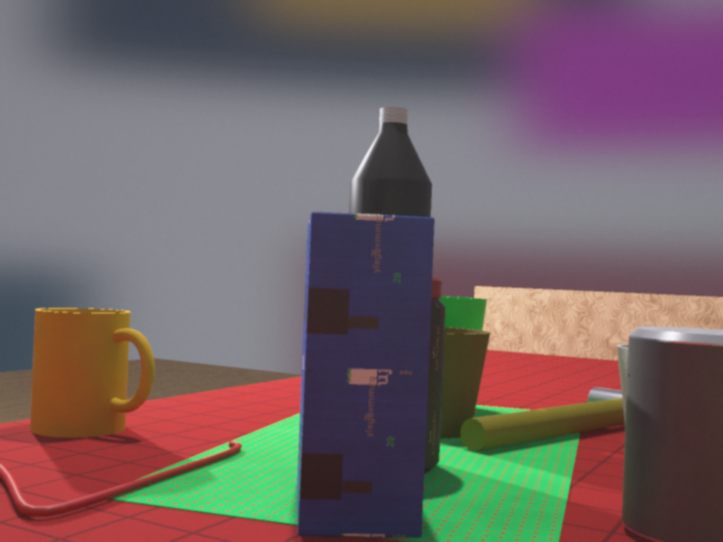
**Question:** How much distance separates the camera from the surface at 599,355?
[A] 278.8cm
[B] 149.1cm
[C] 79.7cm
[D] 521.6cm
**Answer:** B

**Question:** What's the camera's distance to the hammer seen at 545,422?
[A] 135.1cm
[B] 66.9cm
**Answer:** B

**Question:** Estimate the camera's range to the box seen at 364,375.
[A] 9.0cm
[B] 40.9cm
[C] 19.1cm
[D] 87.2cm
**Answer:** B

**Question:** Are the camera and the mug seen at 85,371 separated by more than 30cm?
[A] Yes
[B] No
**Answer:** A

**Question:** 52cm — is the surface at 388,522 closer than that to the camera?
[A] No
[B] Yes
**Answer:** B

